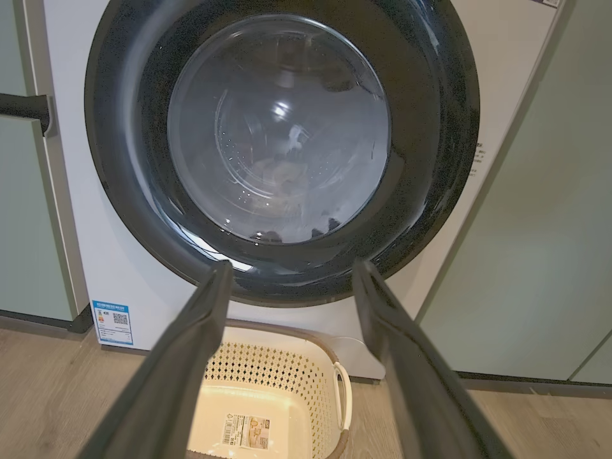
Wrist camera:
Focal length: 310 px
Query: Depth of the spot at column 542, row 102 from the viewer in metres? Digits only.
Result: 0.390
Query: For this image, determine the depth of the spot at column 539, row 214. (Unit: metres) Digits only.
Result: 0.474
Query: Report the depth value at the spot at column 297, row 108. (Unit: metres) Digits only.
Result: 0.407
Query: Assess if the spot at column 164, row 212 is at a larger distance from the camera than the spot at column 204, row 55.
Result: yep
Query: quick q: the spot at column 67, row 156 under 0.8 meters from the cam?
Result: yep
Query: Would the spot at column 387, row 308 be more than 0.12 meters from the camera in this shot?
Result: nope
